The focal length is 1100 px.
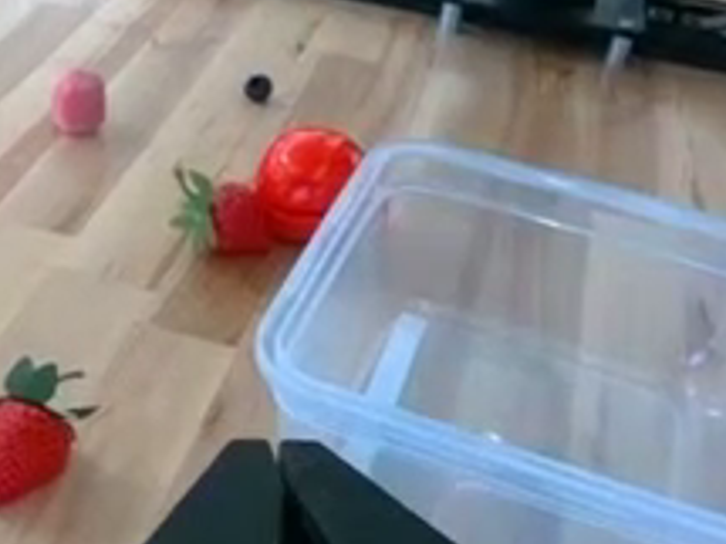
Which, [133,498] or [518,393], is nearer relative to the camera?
[133,498]

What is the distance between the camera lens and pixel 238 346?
441 millimetres

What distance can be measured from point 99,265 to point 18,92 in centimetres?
16.4

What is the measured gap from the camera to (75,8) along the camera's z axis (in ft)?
2.228

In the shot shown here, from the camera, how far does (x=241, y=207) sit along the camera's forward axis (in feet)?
1.600

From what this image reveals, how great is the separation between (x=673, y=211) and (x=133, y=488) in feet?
0.763

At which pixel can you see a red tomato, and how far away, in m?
[305,180], 0.487 m

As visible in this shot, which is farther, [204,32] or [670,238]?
[204,32]

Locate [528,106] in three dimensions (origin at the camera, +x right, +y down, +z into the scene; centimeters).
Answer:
(9.1, -9.5, 65.3)

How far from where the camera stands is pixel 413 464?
336mm

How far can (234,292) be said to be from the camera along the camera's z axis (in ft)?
1.540

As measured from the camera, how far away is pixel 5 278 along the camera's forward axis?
450 mm

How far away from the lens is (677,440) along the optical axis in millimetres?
438

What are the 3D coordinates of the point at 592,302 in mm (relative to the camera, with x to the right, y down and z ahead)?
(91, 13, 467)

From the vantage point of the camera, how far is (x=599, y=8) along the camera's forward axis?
2.395 ft

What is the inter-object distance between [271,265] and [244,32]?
0.247 m

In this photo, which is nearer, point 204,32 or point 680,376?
point 680,376

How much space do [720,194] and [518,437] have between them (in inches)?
9.44
